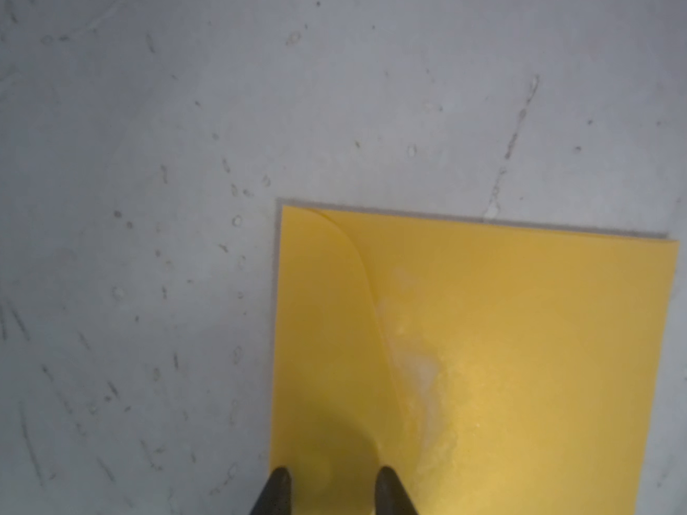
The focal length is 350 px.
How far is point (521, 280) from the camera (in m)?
0.097
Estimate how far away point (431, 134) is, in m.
0.093
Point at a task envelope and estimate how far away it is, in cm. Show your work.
Position in the image: (522, 412)
Endpoints: (272, 404), (646, 436)
Size in the image = sqrt((646 - 272)^2 + (436 - 404)^2) = 375 px
Real size ≈ 11.1 cm
Distance from the camera = focal length * real size / size in the image = 350 * 11.1 / 375 = 10.4 cm
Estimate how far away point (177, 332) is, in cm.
9.3
